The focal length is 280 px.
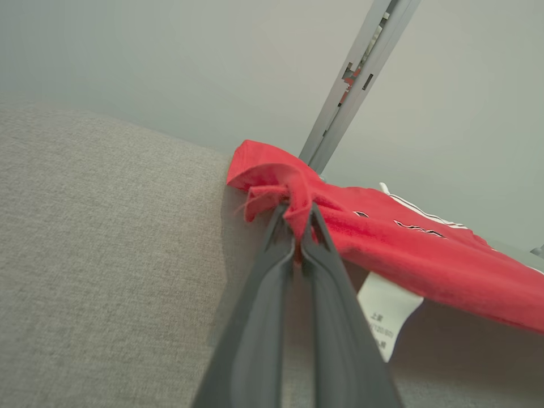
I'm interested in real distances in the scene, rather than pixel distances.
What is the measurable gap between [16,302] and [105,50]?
52.5cm

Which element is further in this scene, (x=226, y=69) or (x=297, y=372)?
(x=226, y=69)

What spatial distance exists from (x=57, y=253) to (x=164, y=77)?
1.542 feet

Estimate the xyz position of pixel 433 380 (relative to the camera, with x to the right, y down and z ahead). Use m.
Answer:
(0.114, 0.125, 0.187)

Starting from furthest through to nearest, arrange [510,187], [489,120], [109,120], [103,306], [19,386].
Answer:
[510,187] → [489,120] → [109,120] → [103,306] → [19,386]

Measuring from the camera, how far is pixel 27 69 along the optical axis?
20.31 inches

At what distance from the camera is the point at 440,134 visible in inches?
25.24

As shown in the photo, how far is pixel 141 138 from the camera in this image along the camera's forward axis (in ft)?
1.009

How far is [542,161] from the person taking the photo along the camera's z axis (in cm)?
70.7

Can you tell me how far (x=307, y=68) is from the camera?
53.8cm

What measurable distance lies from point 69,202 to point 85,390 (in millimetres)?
125

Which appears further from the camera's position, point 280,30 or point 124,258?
point 280,30

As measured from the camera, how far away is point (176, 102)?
1.857ft

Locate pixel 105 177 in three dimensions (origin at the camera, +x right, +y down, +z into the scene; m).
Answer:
(-0.135, -0.022, 0.229)

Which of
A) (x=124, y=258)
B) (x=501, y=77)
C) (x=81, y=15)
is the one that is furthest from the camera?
(x=501, y=77)

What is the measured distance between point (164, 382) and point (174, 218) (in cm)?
11.4

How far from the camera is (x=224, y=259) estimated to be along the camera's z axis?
206 mm

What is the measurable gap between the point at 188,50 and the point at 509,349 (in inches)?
24.68

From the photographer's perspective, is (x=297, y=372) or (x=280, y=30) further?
(x=280, y=30)

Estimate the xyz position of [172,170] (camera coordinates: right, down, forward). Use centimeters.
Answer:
(-9.5, -3.3, 26.9)

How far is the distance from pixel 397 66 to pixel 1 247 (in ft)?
2.116

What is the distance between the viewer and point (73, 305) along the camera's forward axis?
149 millimetres

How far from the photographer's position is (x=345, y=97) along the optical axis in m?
0.583
